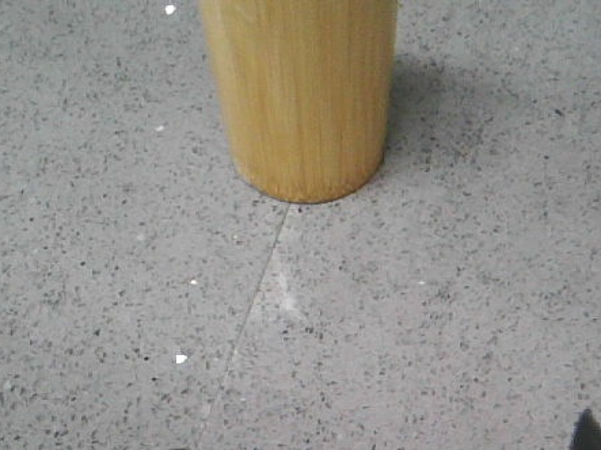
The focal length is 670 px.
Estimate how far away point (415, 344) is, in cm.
29.6
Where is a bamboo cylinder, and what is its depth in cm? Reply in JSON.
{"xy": [301, 67], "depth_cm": 25.7}
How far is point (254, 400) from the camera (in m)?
0.281
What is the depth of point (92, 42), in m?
0.379
